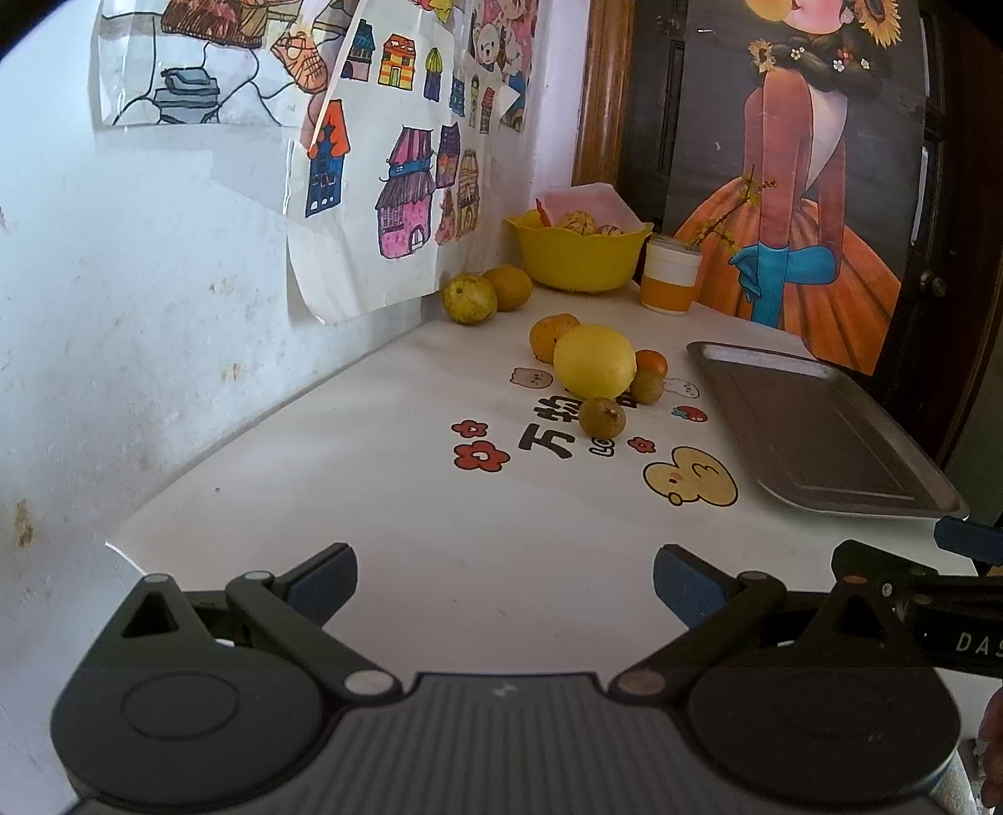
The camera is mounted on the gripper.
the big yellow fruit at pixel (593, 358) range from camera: 31.0 centimetres
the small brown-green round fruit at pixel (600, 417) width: 2.9 centimetres
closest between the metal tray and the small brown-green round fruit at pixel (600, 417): the small brown-green round fruit
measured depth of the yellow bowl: 58.9 centimetres
